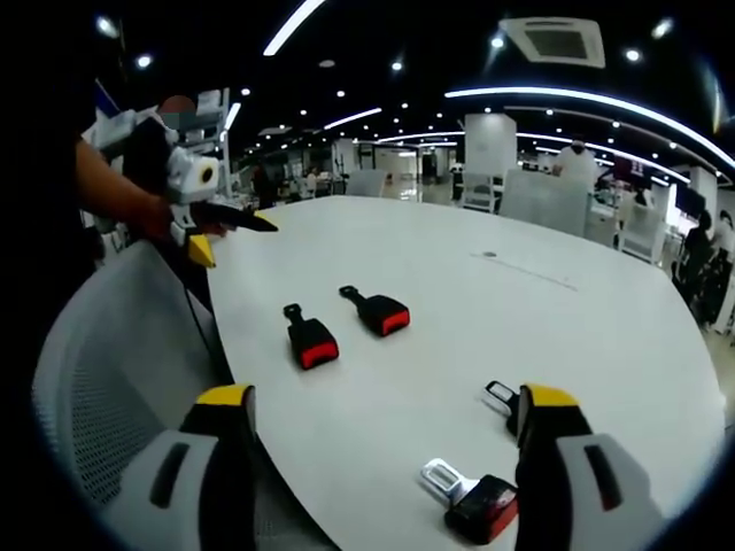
Does the spot at (526, 99) lie farther from the camera than the spot at (566, 352)?
yes
distance camera the spot at (346, 118)
I need it in m. Answer in a sentence.
It's roughly 5.040 m from the lens.
Judge whether the spot at (261, 287) lies more than 0.25 m away from the camera.
yes
